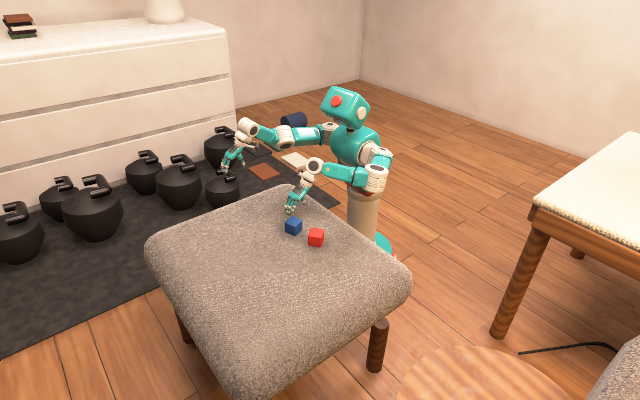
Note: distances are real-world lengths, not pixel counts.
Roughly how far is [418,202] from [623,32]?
1912 millimetres

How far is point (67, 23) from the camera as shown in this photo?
2799mm

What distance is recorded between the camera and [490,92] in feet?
11.88

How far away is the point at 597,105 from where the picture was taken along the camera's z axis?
117.58 inches

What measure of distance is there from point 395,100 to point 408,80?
0.938 ft

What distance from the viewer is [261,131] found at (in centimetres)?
143.3

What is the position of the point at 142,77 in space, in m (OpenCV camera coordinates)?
(-1.135, -0.784, 2.448)

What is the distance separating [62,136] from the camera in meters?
2.31

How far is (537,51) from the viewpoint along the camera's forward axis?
318.7 cm

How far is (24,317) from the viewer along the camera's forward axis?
69.11 inches

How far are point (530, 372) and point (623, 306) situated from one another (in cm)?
116.9

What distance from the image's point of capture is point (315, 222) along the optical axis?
145.3 centimetres

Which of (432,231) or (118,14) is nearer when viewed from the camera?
(432,231)

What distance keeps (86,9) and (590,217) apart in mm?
3386

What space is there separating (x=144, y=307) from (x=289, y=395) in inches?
32.87

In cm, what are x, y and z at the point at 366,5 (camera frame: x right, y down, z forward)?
(53.7, -224.6, 441.9)

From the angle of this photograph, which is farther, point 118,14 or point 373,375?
point 118,14

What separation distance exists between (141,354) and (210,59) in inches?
76.56

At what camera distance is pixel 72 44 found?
219.2 cm

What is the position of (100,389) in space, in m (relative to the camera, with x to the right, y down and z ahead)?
(-0.858, 0.741, 1.496)

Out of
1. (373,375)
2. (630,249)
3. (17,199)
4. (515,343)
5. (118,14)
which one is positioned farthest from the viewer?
(118,14)

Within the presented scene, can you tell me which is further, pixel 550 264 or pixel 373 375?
pixel 550 264

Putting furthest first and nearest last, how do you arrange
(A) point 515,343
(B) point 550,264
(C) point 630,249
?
(B) point 550,264, (A) point 515,343, (C) point 630,249
